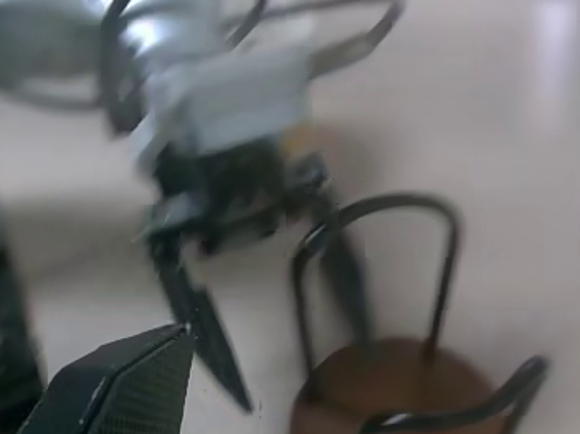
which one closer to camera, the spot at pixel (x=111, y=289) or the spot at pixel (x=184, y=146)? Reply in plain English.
The spot at pixel (x=184, y=146) is closer to the camera.
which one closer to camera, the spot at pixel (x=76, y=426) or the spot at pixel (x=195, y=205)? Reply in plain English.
The spot at pixel (x=76, y=426) is closer to the camera.
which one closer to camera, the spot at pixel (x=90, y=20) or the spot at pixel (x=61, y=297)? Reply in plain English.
The spot at pixel (x=90, y=20) is closer to the camera.
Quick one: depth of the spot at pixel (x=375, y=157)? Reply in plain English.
It's about 392 mm away.
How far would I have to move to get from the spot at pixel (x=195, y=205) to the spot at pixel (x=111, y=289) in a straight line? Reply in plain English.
That's roughly 126 mm.
